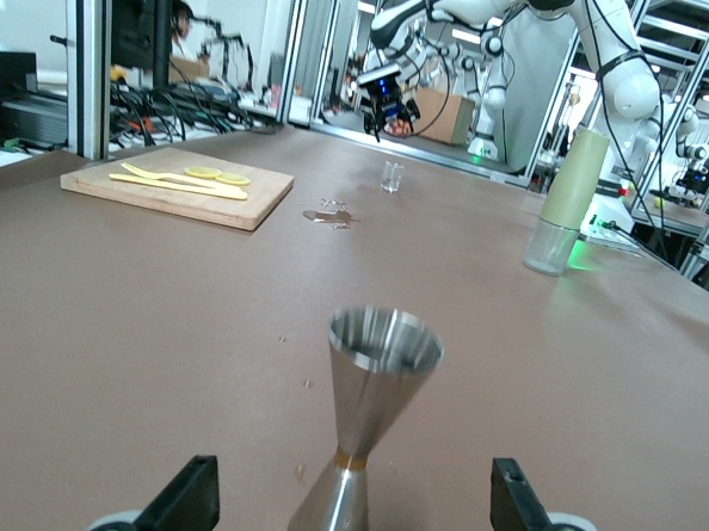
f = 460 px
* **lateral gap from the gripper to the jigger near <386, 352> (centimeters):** 1.0 right
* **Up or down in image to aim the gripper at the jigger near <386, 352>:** up
